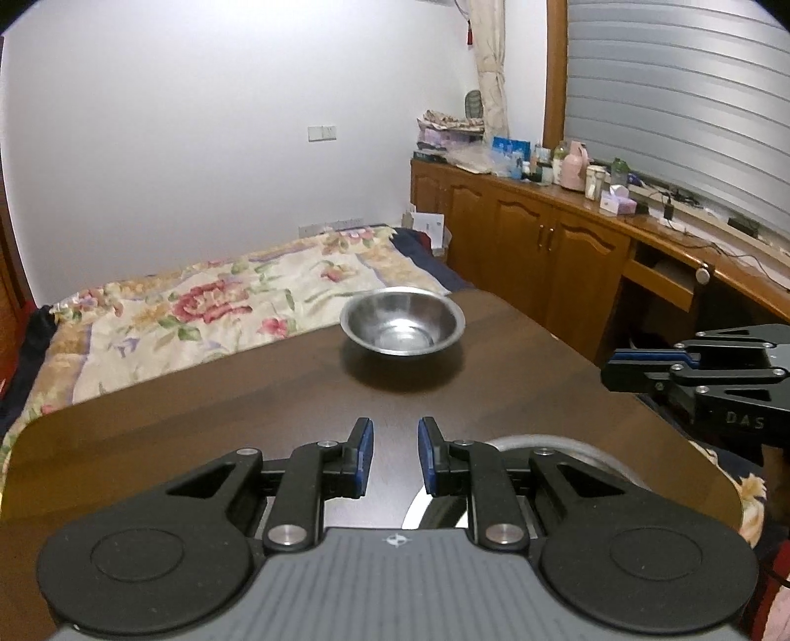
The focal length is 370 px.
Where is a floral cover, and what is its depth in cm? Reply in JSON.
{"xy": [127, 332], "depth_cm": 88.3}
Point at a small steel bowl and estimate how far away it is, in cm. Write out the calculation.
Position in the image: (393, 321)
Edges: (340, 321), (464, 321)
Apparent size = 464 - 340 = 124 px
Physical size ~ 13.3 cm
Distance = focal length * physical size / apparent size = 370 * 13.3 / 124 = 39.7 cm
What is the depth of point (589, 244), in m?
1.249
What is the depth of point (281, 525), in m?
0.062
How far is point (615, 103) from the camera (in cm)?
127.9
